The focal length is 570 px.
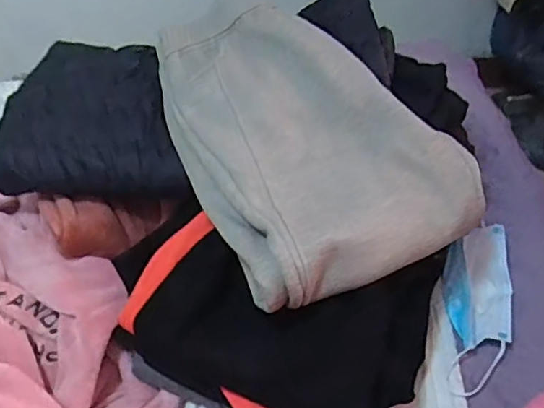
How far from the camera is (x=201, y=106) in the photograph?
0.656 meters

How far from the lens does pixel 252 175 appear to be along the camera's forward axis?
1.999 feet

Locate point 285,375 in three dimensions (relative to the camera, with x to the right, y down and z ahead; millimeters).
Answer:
(14, 178, 583)

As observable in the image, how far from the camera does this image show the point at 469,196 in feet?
1.975

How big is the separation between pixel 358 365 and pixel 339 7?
451 millimetres

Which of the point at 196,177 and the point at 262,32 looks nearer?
the point at 196,177

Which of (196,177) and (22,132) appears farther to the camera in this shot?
(22,132)

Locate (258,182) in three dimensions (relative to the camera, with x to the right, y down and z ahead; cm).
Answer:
(-1.5, -2.3, 60.3)

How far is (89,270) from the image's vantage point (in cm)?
66.6

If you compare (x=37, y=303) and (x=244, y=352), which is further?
(x=37, y=303)

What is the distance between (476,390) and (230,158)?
37.4 cm

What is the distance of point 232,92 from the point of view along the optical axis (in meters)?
0.658

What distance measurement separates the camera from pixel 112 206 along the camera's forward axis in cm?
73.6

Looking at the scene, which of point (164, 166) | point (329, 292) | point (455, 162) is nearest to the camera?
point (329, 292)

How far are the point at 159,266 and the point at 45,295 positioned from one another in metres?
0.142

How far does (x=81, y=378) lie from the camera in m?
0.611

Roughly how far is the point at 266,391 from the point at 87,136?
0.379m

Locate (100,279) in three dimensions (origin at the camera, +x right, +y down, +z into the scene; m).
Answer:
(-0.199, 0.088, 0.658)

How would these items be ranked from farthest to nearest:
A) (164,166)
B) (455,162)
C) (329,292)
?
(164,166) > (455,162) > (329,292)

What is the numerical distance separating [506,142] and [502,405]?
420 millimetres

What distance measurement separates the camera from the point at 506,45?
150.1 centimetres

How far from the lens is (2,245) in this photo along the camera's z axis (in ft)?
2.398

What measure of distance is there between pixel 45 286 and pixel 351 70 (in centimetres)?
43.7
